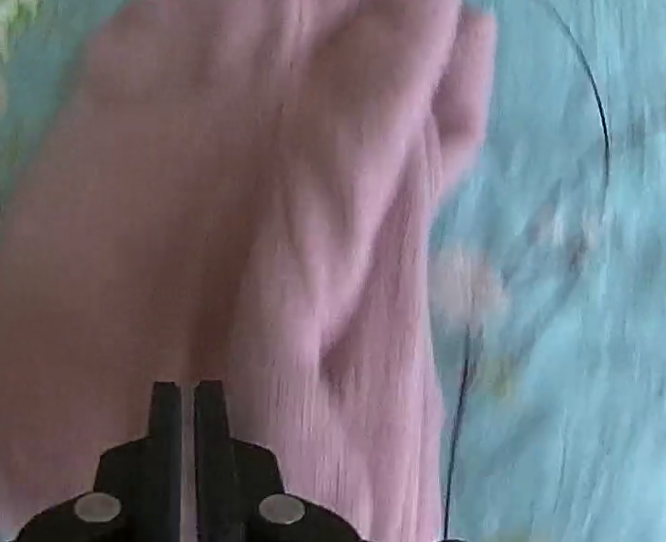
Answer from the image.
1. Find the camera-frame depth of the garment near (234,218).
approx. 7.2 inches
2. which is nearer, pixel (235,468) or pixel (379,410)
pixel (235,468)
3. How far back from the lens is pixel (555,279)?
approx. 7.1 inches
